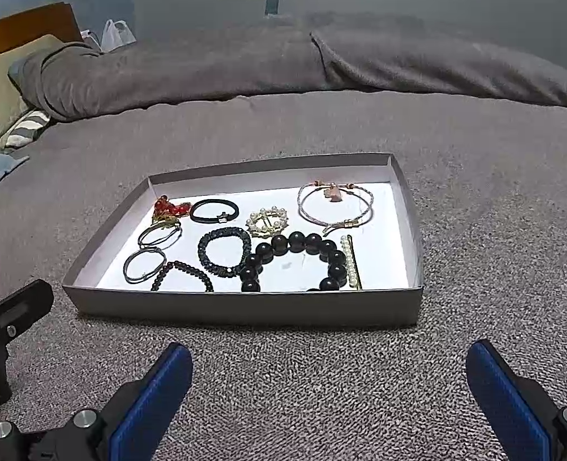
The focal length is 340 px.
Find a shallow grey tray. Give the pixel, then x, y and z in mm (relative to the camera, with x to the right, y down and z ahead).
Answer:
(247, 310), at (-24, 52, 221)

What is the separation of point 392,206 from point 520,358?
0.617 feet

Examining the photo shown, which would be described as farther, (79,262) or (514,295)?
(79,262)

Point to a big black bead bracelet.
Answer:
(297, 243)

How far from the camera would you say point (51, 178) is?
1.869 ft

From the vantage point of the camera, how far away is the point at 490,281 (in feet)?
0.74

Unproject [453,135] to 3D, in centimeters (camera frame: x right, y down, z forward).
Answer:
(24.8, -14.6, 45.0)

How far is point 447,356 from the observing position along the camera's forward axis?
183 millimetres

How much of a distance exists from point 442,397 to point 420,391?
0.01 metres

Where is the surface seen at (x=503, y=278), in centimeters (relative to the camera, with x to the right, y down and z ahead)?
(17.0, 3.6, 22.4)

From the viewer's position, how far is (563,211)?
0.898 ft

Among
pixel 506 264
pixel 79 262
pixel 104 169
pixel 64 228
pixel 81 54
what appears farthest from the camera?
pixel 81 54

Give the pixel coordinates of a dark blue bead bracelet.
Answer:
(223, 252)

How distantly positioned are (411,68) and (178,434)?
726 mm

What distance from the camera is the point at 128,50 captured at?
1.14 meters

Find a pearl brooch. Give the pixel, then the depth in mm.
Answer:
(267, 222), 329 mm

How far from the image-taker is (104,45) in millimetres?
1693

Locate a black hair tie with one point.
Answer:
(215, 210)

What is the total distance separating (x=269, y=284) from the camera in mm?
263

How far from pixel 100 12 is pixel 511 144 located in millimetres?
2288

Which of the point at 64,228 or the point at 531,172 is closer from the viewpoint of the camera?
the point at 531,172

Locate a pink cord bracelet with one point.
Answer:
(336, 204)

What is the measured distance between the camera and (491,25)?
1.66 metres
